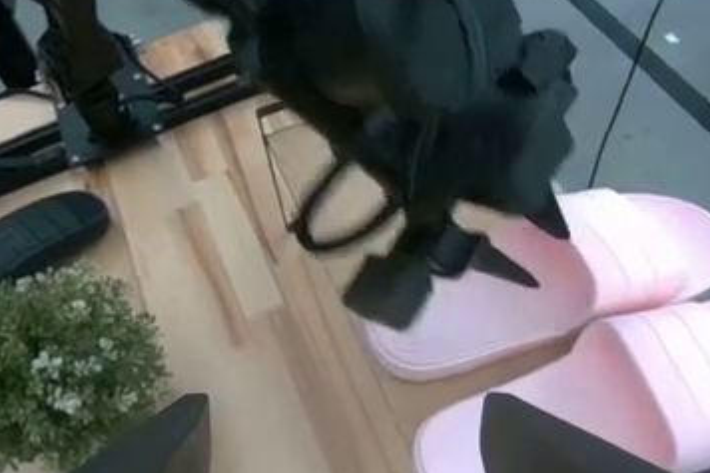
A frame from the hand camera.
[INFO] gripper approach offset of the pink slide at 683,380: 22 cm
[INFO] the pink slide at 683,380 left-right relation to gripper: Right
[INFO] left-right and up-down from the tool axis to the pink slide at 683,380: Right by 20 cm and down by 11 cm
